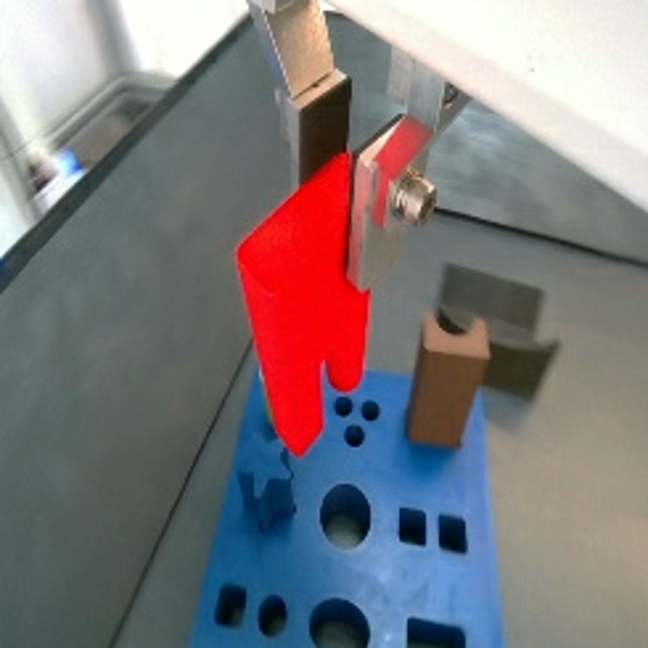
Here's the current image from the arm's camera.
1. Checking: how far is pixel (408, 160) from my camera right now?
11 cm
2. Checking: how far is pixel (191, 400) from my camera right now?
44 cm
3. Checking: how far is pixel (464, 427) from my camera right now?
36 cm
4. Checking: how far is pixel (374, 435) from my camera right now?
39 cm
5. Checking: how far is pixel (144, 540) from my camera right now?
38 cm
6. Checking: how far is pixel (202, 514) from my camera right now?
40 cm
